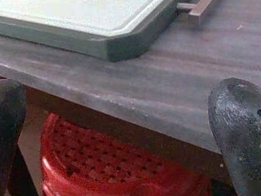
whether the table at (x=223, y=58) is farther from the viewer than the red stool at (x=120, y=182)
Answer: No.
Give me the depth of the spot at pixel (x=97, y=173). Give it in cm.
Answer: I'd estimate 50.7 cm.
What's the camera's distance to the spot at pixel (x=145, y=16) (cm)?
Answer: The depth is 29.3 cm.
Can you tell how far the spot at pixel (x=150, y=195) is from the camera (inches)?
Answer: Looks like 18.8 in.
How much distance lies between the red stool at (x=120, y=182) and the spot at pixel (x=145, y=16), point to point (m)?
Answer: The distance is about 0.282 m.
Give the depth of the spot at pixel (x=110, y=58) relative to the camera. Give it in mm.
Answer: Its depth is about 275 mm.
